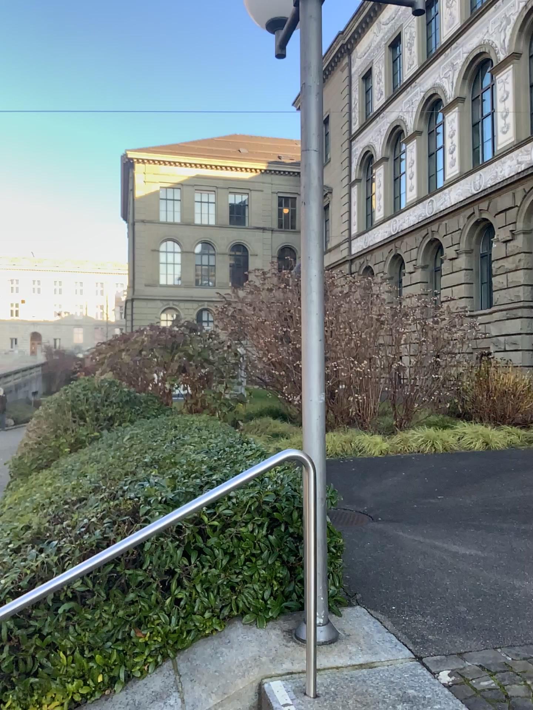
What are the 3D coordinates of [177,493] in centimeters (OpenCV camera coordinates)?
(-52, 88, 356)

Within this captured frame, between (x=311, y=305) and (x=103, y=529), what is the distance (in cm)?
169

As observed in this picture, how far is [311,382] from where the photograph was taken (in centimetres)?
286

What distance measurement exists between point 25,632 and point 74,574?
3.10 feet

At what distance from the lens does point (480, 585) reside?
352 cm

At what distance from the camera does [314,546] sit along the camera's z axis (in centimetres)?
239

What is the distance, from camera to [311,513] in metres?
2.38

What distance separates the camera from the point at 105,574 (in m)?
2.99

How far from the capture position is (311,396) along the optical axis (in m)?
2.86

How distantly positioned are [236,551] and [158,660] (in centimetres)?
63

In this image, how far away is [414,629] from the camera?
2926 mm

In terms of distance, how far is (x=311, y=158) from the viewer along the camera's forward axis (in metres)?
2.76

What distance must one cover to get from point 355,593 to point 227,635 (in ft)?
2.82

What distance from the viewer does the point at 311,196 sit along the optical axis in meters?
2.80

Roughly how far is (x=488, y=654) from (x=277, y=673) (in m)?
0.95

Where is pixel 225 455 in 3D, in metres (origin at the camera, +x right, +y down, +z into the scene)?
(-0.28, 0.73, 4.04)

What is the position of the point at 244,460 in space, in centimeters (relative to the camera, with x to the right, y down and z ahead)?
(-14, 76, 397)
